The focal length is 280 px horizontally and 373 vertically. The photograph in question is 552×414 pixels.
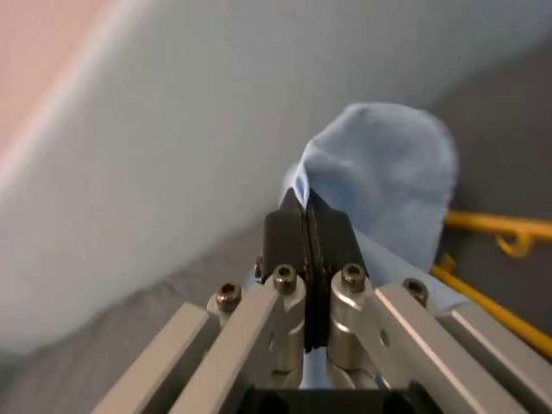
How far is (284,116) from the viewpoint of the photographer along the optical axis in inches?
18.17

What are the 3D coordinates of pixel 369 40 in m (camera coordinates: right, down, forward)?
(0.136, -0.178, 0.391)

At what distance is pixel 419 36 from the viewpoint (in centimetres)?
38.6

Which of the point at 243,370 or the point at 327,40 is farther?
the point at 327,40

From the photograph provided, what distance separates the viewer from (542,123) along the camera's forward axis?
351 millimetres

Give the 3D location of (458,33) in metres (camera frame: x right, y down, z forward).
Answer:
(0.255, -0.182, 0.381)

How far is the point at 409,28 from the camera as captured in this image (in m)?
0.381

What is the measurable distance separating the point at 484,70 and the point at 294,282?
466 millimetres

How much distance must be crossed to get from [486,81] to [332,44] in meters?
0.234

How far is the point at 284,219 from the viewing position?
0.420ft

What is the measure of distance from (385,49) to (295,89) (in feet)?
0.446

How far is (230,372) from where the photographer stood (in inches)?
2.38

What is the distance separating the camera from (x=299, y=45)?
1.310 ft

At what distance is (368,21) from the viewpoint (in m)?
0.380

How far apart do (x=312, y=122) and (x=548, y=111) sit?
0.309 metres

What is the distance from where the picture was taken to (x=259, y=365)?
7.1 centimetres

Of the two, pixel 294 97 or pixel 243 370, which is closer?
pixel 243 370

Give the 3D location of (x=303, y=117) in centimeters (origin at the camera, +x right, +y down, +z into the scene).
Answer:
(4.9, -11.3, 46.1)

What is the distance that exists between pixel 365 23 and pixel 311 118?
0.424ft

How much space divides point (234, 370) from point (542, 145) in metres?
0.445
